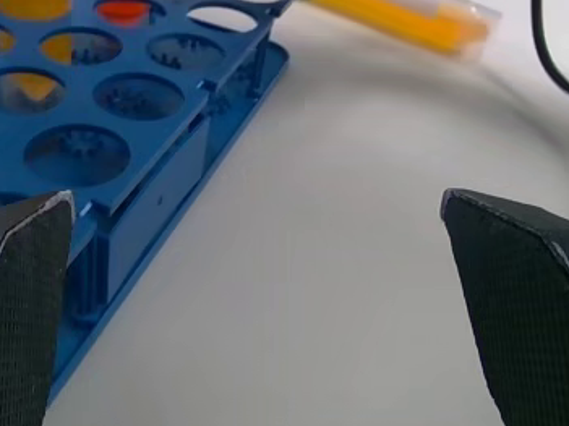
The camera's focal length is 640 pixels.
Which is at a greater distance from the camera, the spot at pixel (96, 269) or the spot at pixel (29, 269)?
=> the spot at pixel (96, 269)
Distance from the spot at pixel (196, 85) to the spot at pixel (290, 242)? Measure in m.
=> 0.063 m
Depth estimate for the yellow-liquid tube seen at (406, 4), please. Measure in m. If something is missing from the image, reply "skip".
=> 0.362 m
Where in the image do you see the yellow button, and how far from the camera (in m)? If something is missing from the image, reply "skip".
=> skip
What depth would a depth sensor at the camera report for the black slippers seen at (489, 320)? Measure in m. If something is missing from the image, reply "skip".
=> skip
